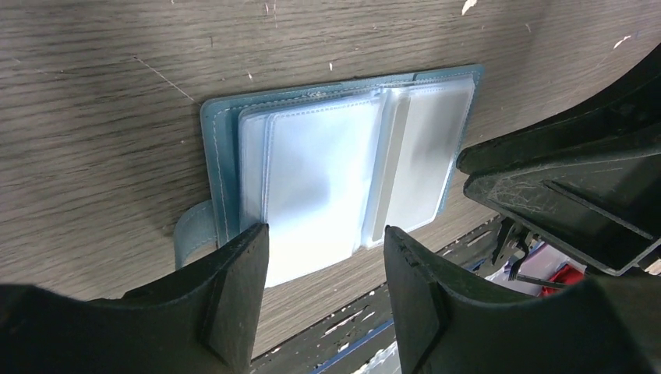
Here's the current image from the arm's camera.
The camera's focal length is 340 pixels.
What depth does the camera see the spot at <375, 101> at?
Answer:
15cm.
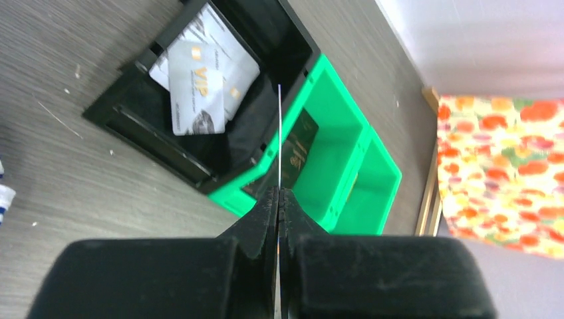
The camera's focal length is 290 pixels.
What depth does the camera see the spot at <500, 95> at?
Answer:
64cm.
